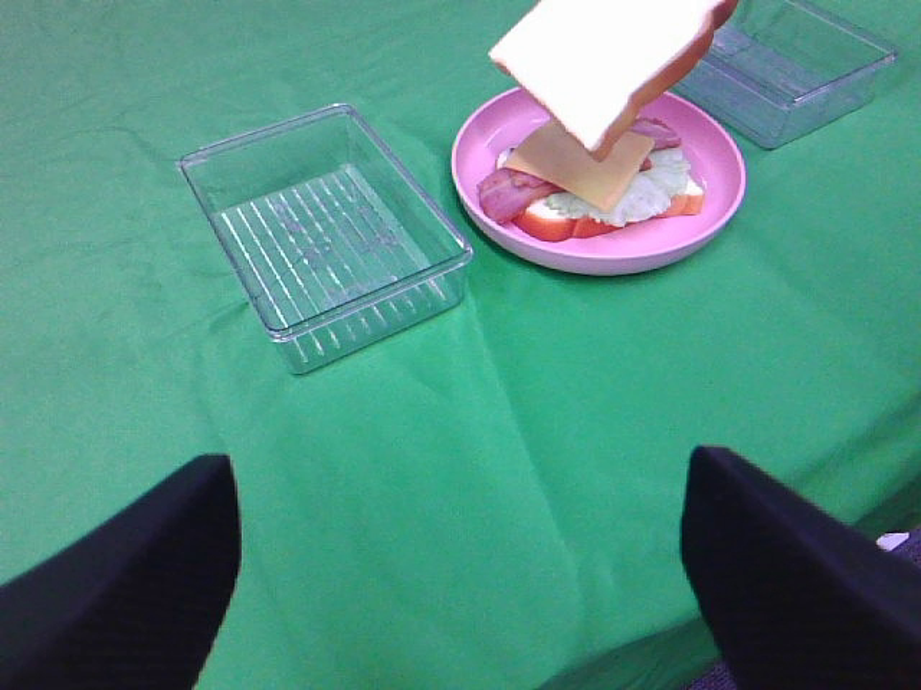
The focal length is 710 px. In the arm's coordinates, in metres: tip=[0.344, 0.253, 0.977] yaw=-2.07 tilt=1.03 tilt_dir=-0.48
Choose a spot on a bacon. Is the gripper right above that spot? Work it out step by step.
Bacon: at (510, 190)
Spot straight below the gripper: below the picture
Error right in the picture ≈ 0.037 m
Error up in the picture ≈ 0.336 m
Picture right, in the arm's axes = (cos(yaw), sin(yaw)) = (cos(-2.07), sin(-2.07)) = (-0.479, -0.878)
Picture up, in the arm's axes = (-sin(yaw), cos(yaw)) = (0.878, -0.479)
Move = error right · picture right + error up · picture up = 0.037 · (-0.479, -0.878) + 0.336 · (0.878, -0.479) = (0.277, -0.193) m
Goal = tip + move = (0.344, 0.253) + (0.277, -0.193) = (0.621, 0.060) m
Length of the move = √(0.277² + (-0.193)²) = 0.338 m
Lined up (within 0.02 m)? 0.338 ≥ 0.02, so no
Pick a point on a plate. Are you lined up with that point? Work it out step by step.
Plate: at (648, 245)
Spot straight below the gripper: below the picture
Error right in the picture ≈ 0.133 m
Error up in the picture ≈ 0.298 m
Picture right, in the arm's axes = (cos(yaw), sin(yaw)) = (cos(-2.07), sin(-2.07)) = (-0.479, -0.878)
Picture up, in the arm's axes = (-sin(yaw), cos(yaw)) = (0.878, -0.479)
Move = error right · picture right + error up · picture up = 0.133 · (-0.479, -0.878) + 0.298 · (0.878, -0.479) = (0.198, -0.260) m
Goal = tip + move = (0.344, 0.253) + (0.198, -0.260) = (0.542, -0.007) m
Length of the move = √(0.198² + (-0.260)²) = 0.327 m
Lined up (within 0.02 m)? 0.327 ≥ 0.02, so no
